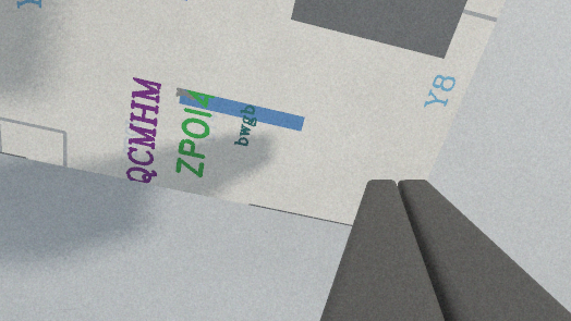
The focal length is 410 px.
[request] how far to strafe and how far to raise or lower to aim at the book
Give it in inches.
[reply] left by 1.5 inches, up by 1.2 inches
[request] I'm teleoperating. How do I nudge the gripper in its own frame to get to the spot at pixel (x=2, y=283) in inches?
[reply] left by 6.6 inches, down by 4.0 inches, forward by 2.8 inches
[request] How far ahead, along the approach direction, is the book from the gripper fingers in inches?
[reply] 1.8 inches
